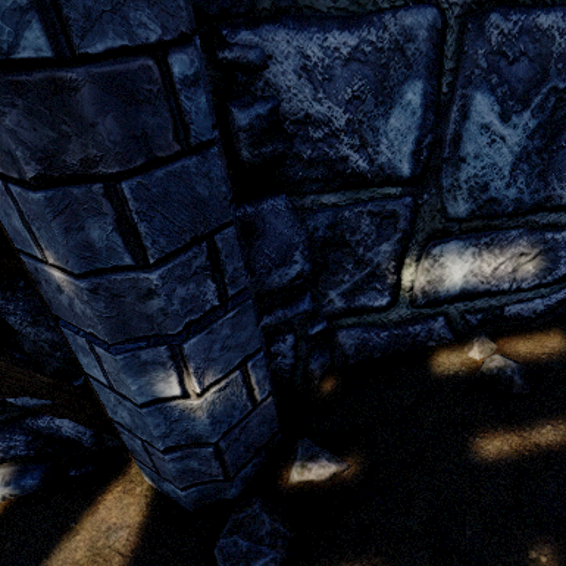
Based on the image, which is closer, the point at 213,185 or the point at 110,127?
the point at 110,127

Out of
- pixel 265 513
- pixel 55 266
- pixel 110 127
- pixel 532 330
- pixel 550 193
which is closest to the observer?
pixel 110 127

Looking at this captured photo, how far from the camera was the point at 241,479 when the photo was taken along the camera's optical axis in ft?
6.48

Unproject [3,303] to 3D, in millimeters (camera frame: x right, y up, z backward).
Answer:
(-1036, -101, -1984)

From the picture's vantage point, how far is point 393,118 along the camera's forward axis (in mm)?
1832

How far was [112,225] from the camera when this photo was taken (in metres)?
1.36

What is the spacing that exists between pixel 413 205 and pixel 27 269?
1.46 meters

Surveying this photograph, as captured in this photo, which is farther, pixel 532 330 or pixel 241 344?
pixel 532 330

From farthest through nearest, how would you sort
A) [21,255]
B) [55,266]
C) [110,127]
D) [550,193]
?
[550,193]
[21,255]
[55,266]
[110,127]

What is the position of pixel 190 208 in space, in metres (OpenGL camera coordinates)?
(-0.25, 0.20, -1.47)

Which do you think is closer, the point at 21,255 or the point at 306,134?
the point at 21,255

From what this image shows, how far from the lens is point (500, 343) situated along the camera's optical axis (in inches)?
90.2

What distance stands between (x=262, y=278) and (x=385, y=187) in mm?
627

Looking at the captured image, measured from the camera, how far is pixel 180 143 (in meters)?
1.40

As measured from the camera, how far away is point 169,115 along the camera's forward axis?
1357 millimetres

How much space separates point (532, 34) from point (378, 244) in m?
0.93

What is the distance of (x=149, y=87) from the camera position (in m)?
1.30

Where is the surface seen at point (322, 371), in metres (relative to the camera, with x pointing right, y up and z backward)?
(0.21, -0.45, -2.34)

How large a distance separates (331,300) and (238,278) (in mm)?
662

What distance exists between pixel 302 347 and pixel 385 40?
1.28 metres

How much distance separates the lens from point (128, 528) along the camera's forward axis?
6.67 feet

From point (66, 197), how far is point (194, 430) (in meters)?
0.89

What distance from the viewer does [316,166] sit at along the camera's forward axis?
6.27 ft
